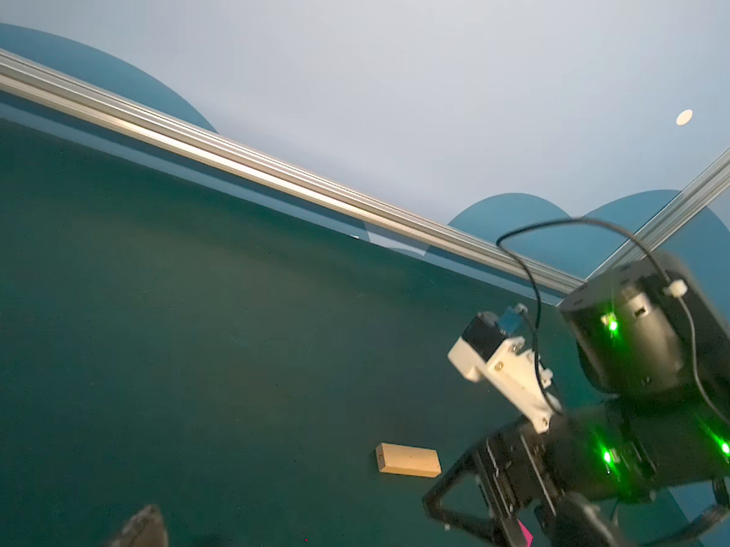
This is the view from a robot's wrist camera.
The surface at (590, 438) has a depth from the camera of 10.0 inches.
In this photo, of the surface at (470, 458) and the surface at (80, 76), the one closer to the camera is the surface at (470, 458).
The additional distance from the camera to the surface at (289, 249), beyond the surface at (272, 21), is 4.0 inches.
